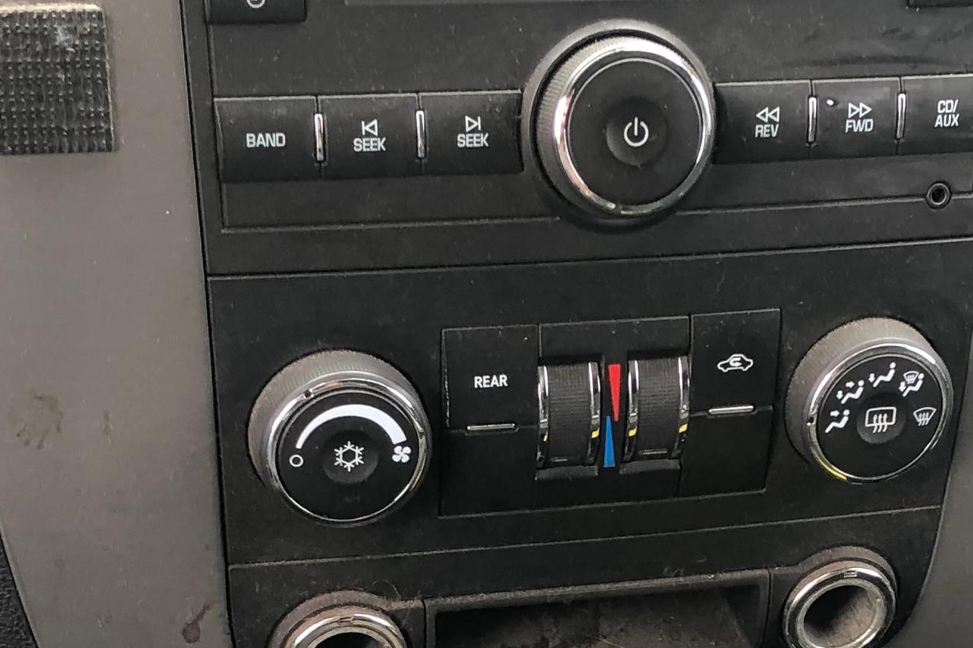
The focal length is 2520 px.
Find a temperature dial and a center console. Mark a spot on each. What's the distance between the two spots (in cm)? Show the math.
Temperature dial: at (340, 436), depth ≈ 59.5 cm
Center console: at (551, 167), depth ≈ 58.4 cm
Difference in the image plane ≈ 8.0 cm
Depth difference = 59.5 − 58.4 = 1.1 cm
Distance = √(difference in the image plane² + depth difference²) = √(8.0² + 1.1²) = 8.1 cm
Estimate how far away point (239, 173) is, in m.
0.57
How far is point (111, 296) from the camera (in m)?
0.58
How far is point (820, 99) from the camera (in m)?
0.60
